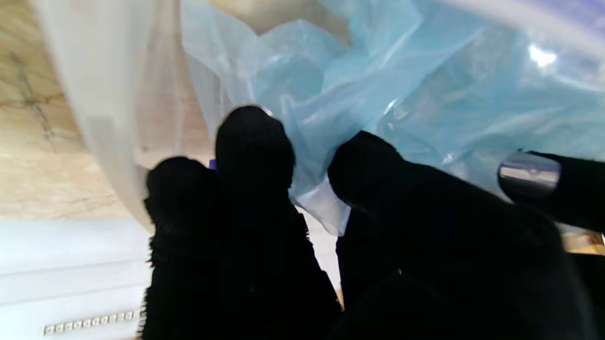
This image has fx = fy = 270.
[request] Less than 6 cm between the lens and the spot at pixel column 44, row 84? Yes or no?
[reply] no
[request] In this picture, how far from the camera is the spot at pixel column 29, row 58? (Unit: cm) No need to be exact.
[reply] about 10 cm
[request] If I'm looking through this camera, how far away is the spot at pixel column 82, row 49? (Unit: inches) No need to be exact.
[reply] about 4 in
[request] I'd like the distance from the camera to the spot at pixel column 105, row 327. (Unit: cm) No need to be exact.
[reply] about 26 cm
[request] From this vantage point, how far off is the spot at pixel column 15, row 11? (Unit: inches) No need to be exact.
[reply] about 3 in
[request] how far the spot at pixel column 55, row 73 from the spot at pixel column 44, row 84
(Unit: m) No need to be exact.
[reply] about 0.01 m
